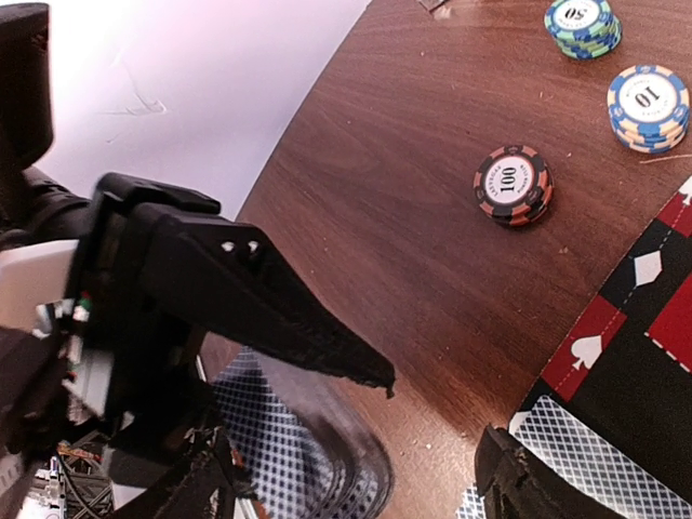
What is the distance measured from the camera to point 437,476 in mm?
155

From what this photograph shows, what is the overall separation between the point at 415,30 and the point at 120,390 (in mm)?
327

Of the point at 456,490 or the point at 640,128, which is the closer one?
the point at 640,128

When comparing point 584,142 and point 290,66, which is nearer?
point 584,142

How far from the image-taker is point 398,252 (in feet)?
0.72

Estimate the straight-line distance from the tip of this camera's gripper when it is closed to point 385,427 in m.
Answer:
0.10

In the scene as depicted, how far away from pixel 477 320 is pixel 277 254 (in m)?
0.10

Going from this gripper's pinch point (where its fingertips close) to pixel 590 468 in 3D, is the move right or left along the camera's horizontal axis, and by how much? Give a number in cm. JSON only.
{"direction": "right", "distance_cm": 9.1}

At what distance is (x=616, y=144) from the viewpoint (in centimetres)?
13.7

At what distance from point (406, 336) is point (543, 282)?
0.08 m

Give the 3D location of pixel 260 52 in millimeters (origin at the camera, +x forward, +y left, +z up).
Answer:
(384, 109, 244)

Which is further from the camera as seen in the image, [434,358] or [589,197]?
[434,358]

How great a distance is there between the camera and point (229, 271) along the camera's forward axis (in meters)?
0.09

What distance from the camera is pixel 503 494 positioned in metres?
0.08

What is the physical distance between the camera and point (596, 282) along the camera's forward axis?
0.432 ft

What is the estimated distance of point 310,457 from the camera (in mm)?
95

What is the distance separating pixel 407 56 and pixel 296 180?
0.489ft

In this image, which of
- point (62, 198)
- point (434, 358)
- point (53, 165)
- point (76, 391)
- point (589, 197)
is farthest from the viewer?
point (53, 165)

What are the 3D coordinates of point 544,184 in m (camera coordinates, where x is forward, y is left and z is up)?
(0.152, -0.090, 0.033)

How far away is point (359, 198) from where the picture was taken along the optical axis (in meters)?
0.26

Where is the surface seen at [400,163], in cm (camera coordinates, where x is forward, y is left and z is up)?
(24.0, -3.3, 6.2)

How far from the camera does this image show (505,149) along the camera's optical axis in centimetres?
17.2

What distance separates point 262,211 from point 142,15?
0.888 feet

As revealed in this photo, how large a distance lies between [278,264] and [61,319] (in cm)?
7.8

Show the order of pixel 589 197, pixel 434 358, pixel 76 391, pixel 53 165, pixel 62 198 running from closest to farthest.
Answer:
pixel 76 391 < pixel 62 198 < pixel 589 197 < pixel 434 358 < pixel 53 165

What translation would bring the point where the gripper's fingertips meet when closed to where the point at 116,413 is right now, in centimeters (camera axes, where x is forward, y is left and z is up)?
(0.4, 7.9, 0.3)

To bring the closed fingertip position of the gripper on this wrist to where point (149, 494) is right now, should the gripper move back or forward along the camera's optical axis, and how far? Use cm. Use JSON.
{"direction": "back", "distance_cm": 3.6}
